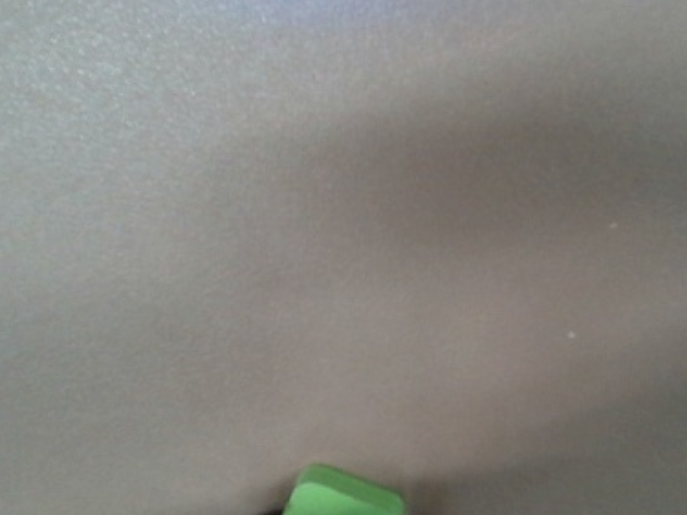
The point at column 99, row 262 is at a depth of 14.6 cm.
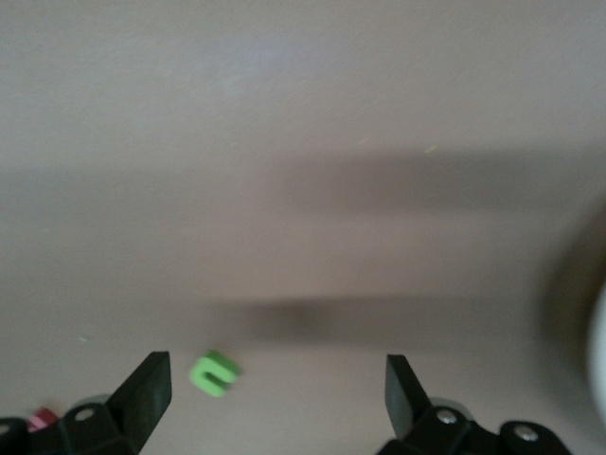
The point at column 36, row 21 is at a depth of 18.3 cm.
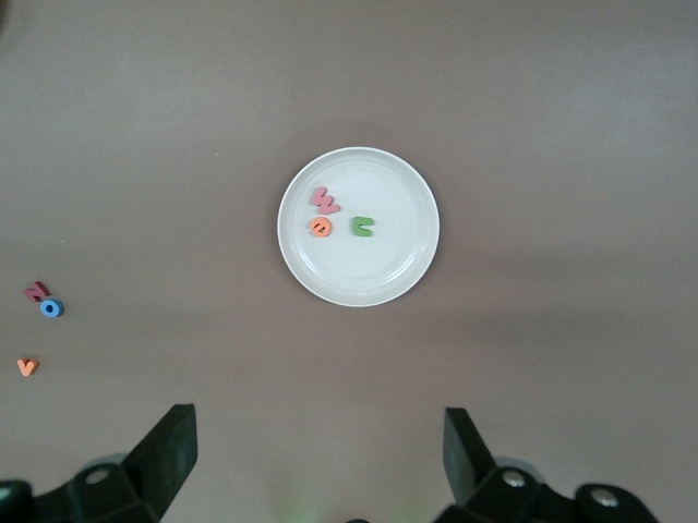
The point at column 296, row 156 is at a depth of 52.2 cm.
